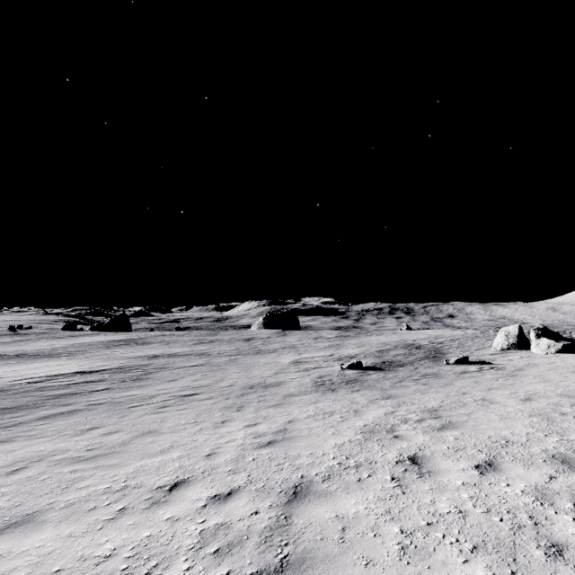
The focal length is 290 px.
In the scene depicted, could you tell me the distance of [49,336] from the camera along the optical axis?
201ft

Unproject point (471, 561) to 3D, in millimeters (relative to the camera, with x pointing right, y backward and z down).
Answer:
(1699, -2658, 2529)

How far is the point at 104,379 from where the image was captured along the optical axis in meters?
18.2

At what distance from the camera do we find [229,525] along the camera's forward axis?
3682mm

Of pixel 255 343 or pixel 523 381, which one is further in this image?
pixel 255 343

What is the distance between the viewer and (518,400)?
8.69 m

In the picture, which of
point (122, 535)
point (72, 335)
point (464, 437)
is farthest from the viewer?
point (72, 335)

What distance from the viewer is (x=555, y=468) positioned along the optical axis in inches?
167

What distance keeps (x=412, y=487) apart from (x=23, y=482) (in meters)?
7.09

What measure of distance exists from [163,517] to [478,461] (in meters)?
4.92

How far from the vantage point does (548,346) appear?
21297 mm

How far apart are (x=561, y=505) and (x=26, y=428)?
43.5 ft

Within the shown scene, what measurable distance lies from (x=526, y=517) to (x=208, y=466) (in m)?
4.93

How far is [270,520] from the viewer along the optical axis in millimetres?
3678

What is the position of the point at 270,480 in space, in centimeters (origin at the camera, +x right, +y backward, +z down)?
(-28, -480, 322)

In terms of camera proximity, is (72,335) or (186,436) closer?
(186,436)

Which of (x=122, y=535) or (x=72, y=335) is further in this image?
(x=72, y=335)

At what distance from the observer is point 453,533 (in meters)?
3.06

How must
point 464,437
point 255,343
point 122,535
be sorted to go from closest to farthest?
point 122,535, point 464,437, point 255,343

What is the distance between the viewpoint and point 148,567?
3.07 m

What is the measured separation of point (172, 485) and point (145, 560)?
1833 mm

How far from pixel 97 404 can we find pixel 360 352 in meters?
22.3

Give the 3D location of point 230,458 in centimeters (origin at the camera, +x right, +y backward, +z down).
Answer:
(-118, -594, 354)
